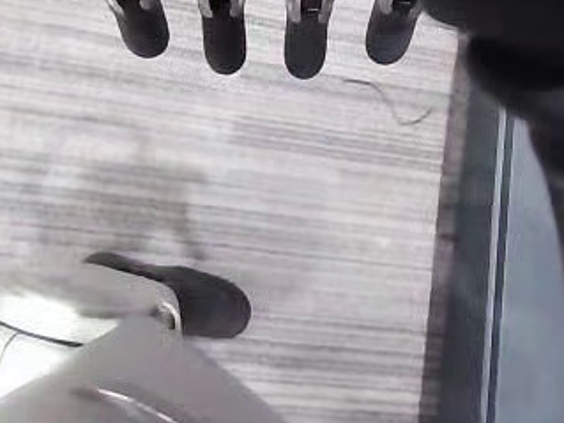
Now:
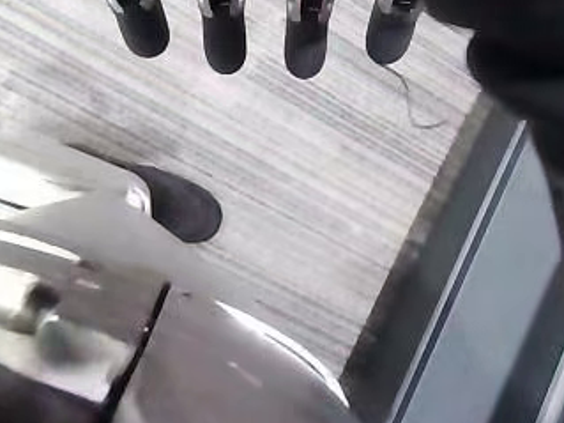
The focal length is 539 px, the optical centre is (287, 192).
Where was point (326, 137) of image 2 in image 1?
[322, 168]
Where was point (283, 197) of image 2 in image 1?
[303, 240]
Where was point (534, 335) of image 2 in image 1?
out of view
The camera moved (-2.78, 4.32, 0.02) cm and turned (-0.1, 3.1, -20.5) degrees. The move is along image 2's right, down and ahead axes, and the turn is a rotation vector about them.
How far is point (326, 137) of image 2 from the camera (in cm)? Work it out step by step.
Match in image 1: (322, 168)
Lens distortion: small
Without the rotation = (322, 168) rotated by (0.1, -3.1, 20.5) degrees = (300, 176)
Disparity in y = 176 - 137 = 39 px
Pixels from centre = 176 - 192 = -16 px
Depth = (focal length * move down - pixels from centre * move ahead) / disparity = (539 * 4.32 - (-16) * 0.02) / 39 = (2328.48 - (-0.32)) / 39 = 2328.8 / 39 = 59.7 cm
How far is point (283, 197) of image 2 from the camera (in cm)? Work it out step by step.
Match in image 1: (303, 240)
Lens distortion: small
Without the rotation = (303, 240) rotated by (0.1, -3.1, 20.5) degrees = (257, 237)
Disparity in y = 237 - 197 = 40 px
Pixels from centre = 237 - 192 = 45 px
Depth = (focal length * move down - pixels from centre * move ahead) / disparity = (539 * 4.32 - 45 * 0.02) / 40 = (2328.48 - 0.9) / 40 = 2327.58 / 40 = 58.2 cm
